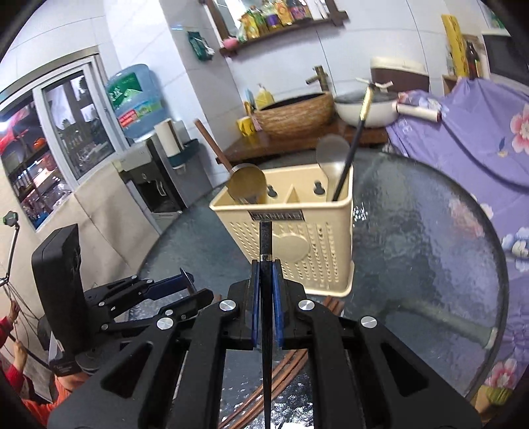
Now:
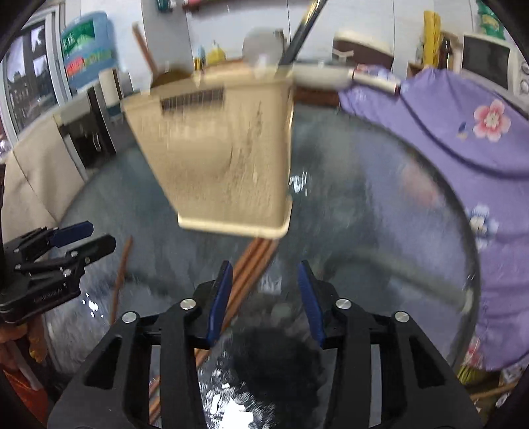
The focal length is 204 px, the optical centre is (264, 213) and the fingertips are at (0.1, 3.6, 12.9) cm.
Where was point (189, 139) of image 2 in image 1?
[275, 236]
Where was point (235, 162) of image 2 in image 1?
[310, 252]
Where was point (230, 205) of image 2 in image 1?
[306, 277]
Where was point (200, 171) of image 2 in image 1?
[282, 256]
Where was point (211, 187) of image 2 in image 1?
[291, 267]
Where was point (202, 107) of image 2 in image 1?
[285, 219]
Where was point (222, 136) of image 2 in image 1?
[301, 237]
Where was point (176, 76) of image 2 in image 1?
[253, 178]
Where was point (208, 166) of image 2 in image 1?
[290, 255]
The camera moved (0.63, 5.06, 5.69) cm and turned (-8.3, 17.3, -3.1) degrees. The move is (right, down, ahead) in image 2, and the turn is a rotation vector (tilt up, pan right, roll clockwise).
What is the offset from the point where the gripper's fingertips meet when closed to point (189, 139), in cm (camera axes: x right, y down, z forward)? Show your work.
Match in image 1: (275, 236)
Lens distortion: too large to triangulate
Depth by eye ≈ 14.2 cm
Right of the camera ≈ -5.7 cm
Down from the camera ≈ -5.7 cm
Offset = (right, down, depth) - fingertips = (-5.7, -5.7, 14.2) - (0.1, 3.6, 12.9) = (-5.8, -9.3, 1.3) cm
Between the fingers? no
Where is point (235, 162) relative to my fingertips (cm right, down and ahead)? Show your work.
Match in image 1: (310, 252)
Lens distortion: small
With the camera's turn undone = (310, 252) rotated by (8.3, -17.3, 3.1) degrees = (246, 222)
Parallax in y = 222 - 162 = 60 px
Pixels from centre = 222 - 213 = 9 px
Depth = (focal length · move down - pixels from centre · move ahead) / parallax = (204 · 5.06 - 9 · 5.69) / 60 = (1032.24 - 51.21) / 60 = 981.03 / 60 = 16.4 cm
Right of the camera ≈ -2.4 cm
Down from the camera ≈ -4.2 cm
Offset = (right, down, depth) - fingertips = (-2.4, -4.2, 16.4) - (0.1, 3.6, 12.9) = (-2.5, -7.8, 3.5) cm
Between the fingers? no
